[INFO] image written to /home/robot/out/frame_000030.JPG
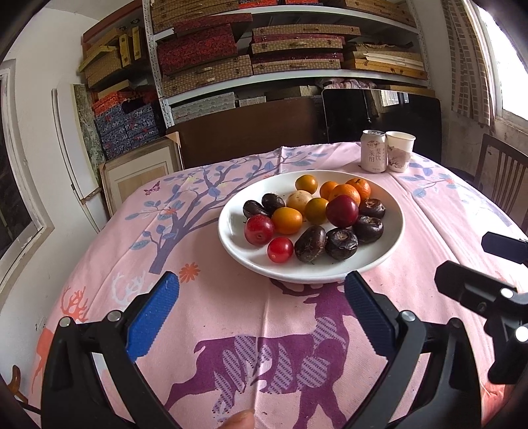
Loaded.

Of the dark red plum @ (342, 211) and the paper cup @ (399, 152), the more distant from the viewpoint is the paper cup.
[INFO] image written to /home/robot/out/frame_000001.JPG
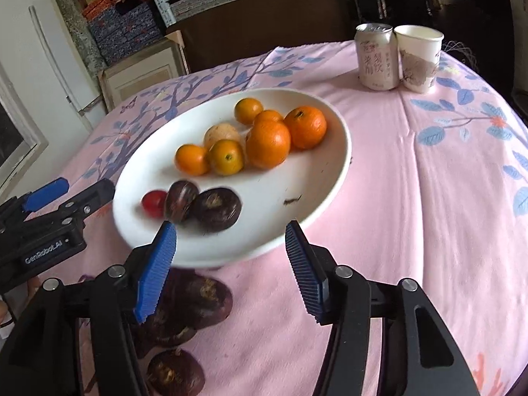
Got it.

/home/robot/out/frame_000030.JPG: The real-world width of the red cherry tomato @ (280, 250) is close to 1.1 in.
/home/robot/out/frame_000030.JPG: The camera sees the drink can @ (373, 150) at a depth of 14.7 in.
